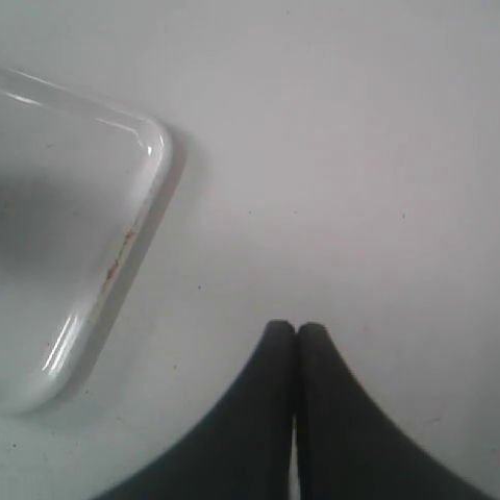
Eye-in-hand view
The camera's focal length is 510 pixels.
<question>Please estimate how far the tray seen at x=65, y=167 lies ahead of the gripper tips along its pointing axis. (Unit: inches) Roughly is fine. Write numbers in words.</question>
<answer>nine inches</answer>
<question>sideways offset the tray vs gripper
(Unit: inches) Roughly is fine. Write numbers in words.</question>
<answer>left: six inches</answer>
